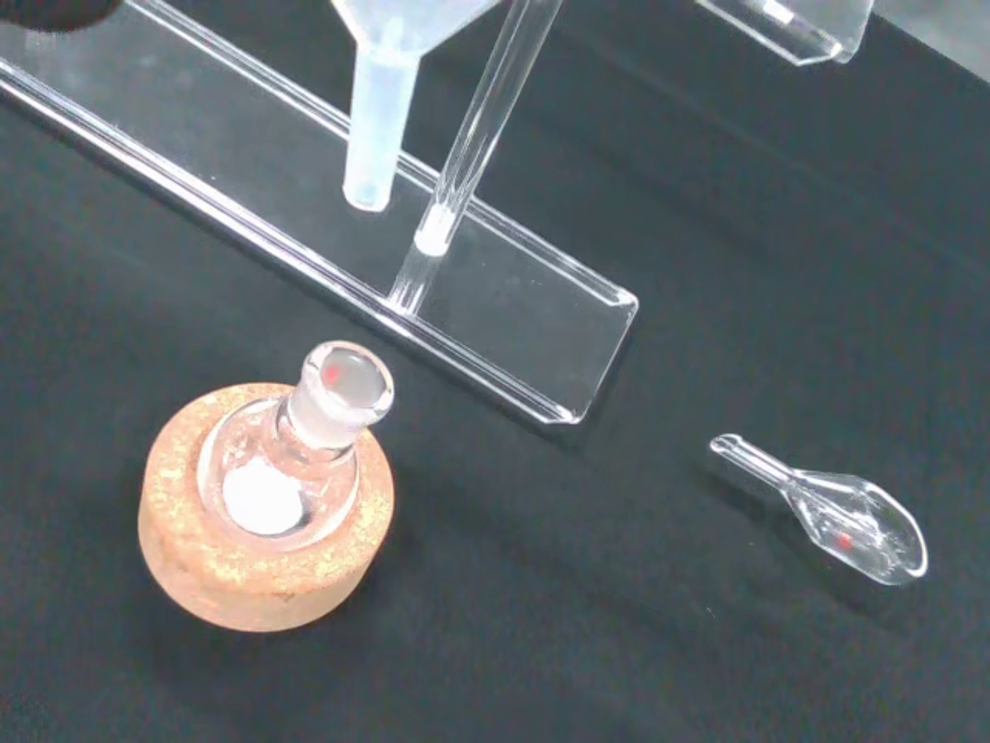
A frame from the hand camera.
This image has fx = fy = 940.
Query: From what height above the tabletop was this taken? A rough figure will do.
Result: 30 cm
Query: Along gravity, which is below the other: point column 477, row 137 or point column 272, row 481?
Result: Point column 272, row 481
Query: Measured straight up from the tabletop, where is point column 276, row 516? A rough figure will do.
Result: 3 cm
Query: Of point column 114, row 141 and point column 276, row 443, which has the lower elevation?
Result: Point column 114, row 141
